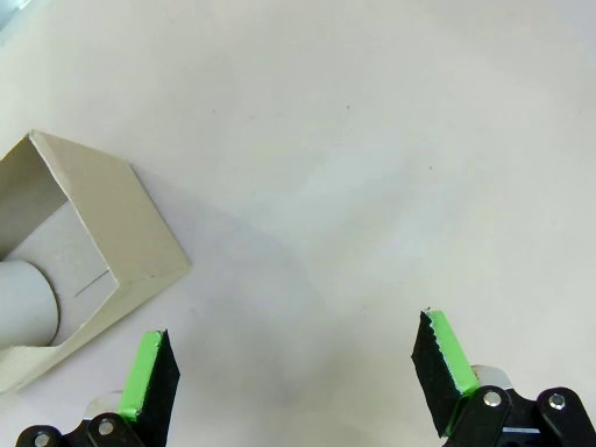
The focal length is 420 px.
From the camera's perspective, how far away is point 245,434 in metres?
0.232

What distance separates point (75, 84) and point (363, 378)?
0.272 m

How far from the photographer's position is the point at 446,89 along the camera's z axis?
23.7 centimetres

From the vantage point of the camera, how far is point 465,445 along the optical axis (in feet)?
0.248

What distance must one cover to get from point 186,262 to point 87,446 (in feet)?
0.519

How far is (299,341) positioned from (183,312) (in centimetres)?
7.1

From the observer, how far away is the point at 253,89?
0.246m

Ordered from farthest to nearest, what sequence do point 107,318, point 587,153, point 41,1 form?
point 41,1
point 587,153
point 107,318

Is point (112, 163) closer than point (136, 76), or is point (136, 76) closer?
point (112, 163)

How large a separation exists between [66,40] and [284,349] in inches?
10.54

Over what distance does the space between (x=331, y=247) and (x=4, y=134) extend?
255 millimetres

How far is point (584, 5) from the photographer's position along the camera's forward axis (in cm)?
23.2

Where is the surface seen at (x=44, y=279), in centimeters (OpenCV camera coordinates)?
(-17.0, 3.8, 24.7)

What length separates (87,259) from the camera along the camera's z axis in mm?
248

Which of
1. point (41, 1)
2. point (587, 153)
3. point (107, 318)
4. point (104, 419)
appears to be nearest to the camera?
point (104, 419)

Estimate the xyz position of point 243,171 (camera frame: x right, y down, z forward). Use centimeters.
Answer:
(-3.1, -3.0, 24.3)

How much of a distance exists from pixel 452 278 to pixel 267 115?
0.143 metres

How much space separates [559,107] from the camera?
0.230m

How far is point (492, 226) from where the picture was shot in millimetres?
229

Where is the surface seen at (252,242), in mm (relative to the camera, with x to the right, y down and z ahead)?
(-26, 11, 240)

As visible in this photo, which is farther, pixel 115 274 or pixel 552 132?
pixel 552 132

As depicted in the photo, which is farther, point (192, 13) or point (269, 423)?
point (192, 13)

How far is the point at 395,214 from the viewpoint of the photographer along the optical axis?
23.5cm
